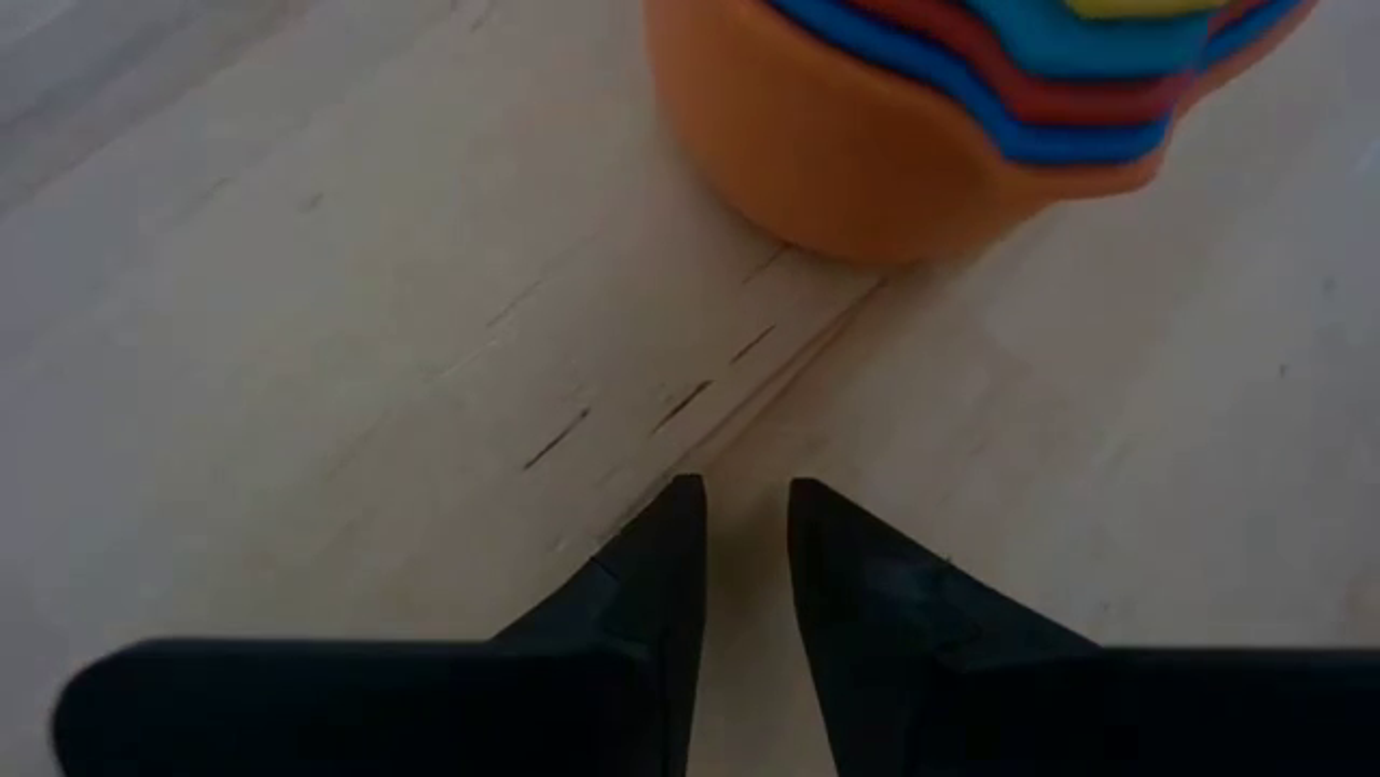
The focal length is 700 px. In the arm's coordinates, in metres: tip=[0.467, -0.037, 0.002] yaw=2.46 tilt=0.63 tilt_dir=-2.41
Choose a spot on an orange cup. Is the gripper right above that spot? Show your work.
Orange cup: at (842, 152)
Going straight down, the gripper lands at: (752, 520)
Gap right in the picture ≈ 0.006 m
Gap up in the picture ≈ 0.045 m
Picture right, in the arm's axes = (cos(yaw), sin(yaw)) = (cos(2.46), sin(2.46)) = (-0.777, 0.630)
Picture up, in the arm's axes = (-sin(yaw), cos(yaw)) = (-0.630, -0.777)
Move = gap right × picture right + gap up × picture up = 0.006 × (-0.777, 0.630) + 0.045 × (-0.630, -0.777) = (-0.033, -0.031) m
Goal = tip + move = (0.467, -0.037) + (-0.033, -0.031) = (0.434, -0.068) m
Distance to move = √((-0.033)² + (-0.031)²) = 0.045 m
Lined up (within 0.02 m)? 0.045 ≥ 0.02, so no
